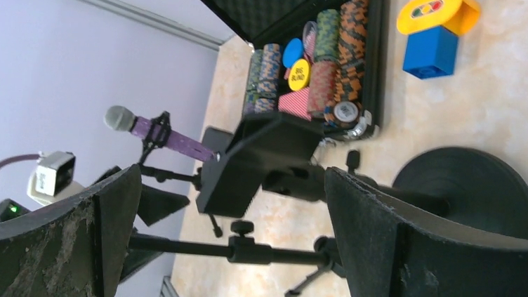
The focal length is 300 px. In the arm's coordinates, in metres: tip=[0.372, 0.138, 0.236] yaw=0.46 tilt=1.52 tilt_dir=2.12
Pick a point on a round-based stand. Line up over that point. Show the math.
Round-based stand: at (458, 174)
Spot straight below the gripper: (232, 172)
Error right in the image ~ 0.014 m
Error up in the image ~ 0.042 m
Image right, in the arm's axes = (cos(yaw), sin(yaw)) = (cos(0.46), sin(0.46)) = (0.896, 0.444)
Image up, in the arm's axes = (-sin(yaw), cos(yaw)) = (-0.444, 0.896)
Move = error right * image right + error up * image up = 0.014 * (0.896, 0.444) + 0.042 * (-0.444, 0.896) = (-0.006, 0.044) m
New position = tip + move = (0.372, 0.138) + (-0.006, 0.044) = (0.366, 0.182) m
Length of the move = sqrt((-0.006)**2 + 0.044**2) = 0.044 m
Lined up before moving (within 0.02 m)? 0.044 >= 0.02, so no
